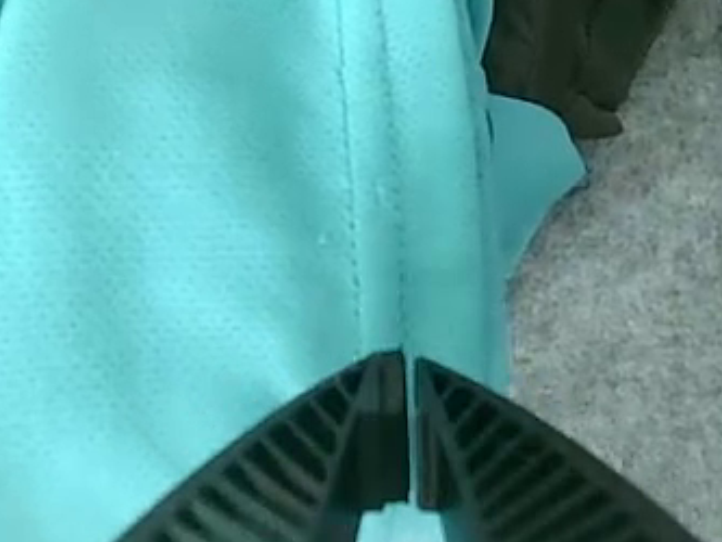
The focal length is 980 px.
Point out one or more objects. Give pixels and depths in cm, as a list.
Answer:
- teal shirt (144, 128): 12.8 cm

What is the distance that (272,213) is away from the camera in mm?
129

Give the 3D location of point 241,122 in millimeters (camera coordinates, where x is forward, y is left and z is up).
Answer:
(131, 16, 20)

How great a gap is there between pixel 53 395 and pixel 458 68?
0.067 m

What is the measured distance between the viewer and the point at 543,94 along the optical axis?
198 mm

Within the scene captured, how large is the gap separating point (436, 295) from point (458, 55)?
0.034 metres

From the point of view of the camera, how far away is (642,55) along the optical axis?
235mm

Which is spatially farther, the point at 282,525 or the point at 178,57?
the point at 178,57

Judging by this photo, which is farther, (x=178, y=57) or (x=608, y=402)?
(x=608, y=402)

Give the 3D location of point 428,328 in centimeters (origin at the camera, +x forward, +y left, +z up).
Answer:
(13.2, -0.9, -0.8)

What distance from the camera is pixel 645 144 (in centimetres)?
24.1

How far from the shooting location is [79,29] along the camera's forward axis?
130 millimetres

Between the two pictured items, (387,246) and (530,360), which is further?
(530,360)

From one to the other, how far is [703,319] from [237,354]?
0.157 m

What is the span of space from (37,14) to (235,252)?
1.57 inches

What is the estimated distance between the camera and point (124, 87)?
12.9cm

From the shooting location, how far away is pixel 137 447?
128 mm

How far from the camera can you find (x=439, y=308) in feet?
0.432
